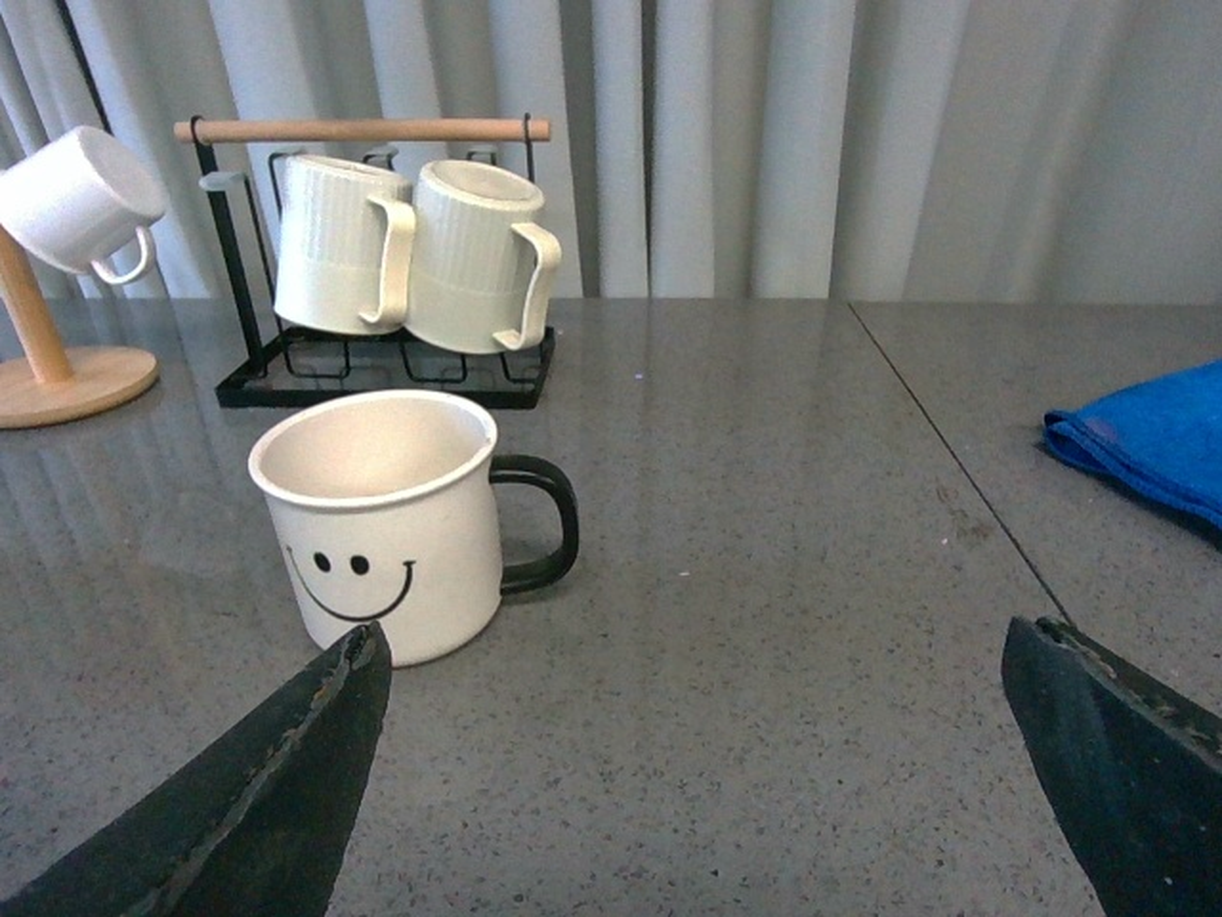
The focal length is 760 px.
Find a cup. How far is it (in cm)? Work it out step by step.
Pixel: (384, 522)
Opposite edges: (287, 564), (552, 466)
Size in pixels = √((552 - 287)² + (564 - 466)²) = 283 px
Real size ≈ 10.6 cm
Distance = focal length × real size / size in pixels = 760 × 10.6 / 283 = 28.5 cm
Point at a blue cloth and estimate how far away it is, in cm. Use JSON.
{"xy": [1146, 446], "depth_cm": 41.7}
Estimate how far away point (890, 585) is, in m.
0.348
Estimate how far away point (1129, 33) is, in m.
0.628
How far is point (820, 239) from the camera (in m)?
0.694
